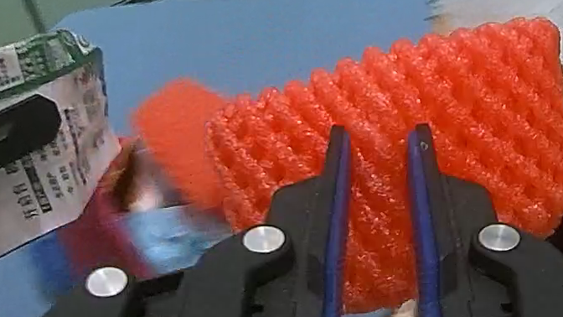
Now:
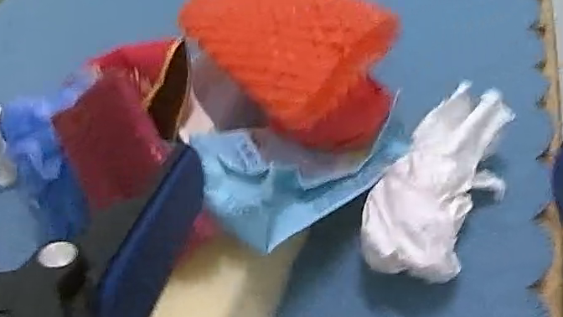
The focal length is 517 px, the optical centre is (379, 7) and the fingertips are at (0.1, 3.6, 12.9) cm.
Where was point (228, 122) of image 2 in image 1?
[165, 201]
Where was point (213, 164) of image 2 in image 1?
[149, 233]
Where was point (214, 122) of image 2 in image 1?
[155, 201]
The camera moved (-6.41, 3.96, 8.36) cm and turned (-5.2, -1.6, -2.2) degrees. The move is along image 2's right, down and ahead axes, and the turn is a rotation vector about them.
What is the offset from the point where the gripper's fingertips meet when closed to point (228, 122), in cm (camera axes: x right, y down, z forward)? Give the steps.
Match in image 1: (165, 201)
Lens distortion: too large to triangulate
Estimated depth ≈ 26.7 cm
Right of the camera ≈ -8.2 cm
Down from the camera ≈ 6.2 cm
Offset = (right, down, depth) - fingertips = (-8.2, 6.2, 26.7) - (0.1, 3.6, 12.9) = (-8.3, 2.6, 13.8) cm
If I closed now, would that point be between the fingertips? no
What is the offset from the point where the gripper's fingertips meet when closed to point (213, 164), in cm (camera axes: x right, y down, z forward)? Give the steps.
Match in image 1: (149, 233)
Lens distortion: too large to triangulate
Estimated depth ≈ 19.4 cm
Right of the camera ≈ -6.7 cm
Down from the camera ≈ 6.3 cm
Offset = (right, down, depth) - fingertips = (-6.7, 6.3, 19.4) - (0.1, 3.6, 12.9) = (-6.8, 2.7, 6.5) cm
If I closed now, would that point be between the fingertips? no
